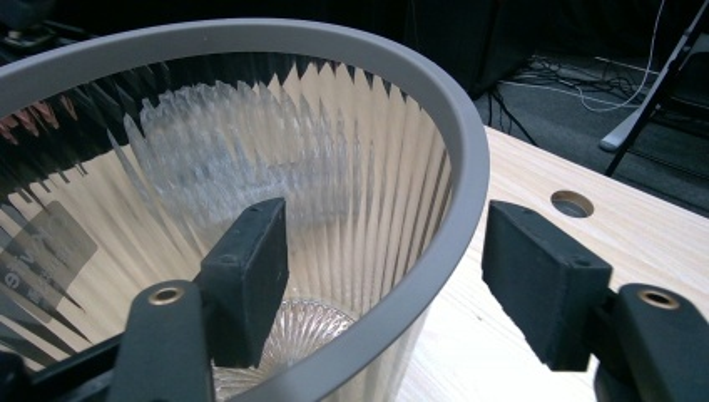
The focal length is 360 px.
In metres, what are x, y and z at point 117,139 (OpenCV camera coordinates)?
(-0.126, -0.033, 0.194)

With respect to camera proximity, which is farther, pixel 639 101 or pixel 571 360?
pixel 639 101

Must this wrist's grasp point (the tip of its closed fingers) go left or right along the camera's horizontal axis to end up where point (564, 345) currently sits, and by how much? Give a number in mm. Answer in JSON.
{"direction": "right", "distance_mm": 34}

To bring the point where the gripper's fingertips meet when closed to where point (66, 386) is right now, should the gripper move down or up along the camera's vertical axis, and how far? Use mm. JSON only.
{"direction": "down", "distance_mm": 23}

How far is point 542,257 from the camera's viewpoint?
0.075m

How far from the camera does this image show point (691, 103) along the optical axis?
42.41 inches

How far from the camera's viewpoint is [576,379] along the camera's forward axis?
305 mm

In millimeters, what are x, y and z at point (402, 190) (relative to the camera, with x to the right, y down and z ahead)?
(24, -5, 184)

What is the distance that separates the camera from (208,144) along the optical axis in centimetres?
21.7

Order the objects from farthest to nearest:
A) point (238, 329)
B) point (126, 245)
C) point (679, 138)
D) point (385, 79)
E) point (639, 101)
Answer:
point (639, 101) > point (679, 138) > point (126, 245) > point (385, 79) > point (238, 329)

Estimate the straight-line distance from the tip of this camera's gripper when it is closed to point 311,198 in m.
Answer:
0.125

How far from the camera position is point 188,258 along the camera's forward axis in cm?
22.8

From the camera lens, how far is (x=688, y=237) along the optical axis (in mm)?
415

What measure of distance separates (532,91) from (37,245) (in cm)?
221.0

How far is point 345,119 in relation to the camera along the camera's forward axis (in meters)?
0.202

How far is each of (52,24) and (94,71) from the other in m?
0.251

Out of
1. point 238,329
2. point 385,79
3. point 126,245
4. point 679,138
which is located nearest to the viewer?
point 238,329

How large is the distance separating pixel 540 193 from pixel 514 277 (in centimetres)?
43.6

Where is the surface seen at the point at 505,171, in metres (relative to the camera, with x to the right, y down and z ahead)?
(0.210, -0.040, 0.502)

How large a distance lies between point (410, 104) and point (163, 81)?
0.447ft

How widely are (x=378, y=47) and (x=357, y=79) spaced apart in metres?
0.021

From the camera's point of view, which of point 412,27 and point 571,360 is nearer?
point 571,360

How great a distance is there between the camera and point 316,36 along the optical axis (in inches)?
7.58

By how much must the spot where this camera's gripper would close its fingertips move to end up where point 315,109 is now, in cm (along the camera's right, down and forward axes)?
(-3.1, -5.9, 9.6)

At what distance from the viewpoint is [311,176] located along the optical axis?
0.225 m

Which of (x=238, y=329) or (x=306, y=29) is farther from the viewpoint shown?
(x=306, y=29)

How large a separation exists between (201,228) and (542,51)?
246.7 cm
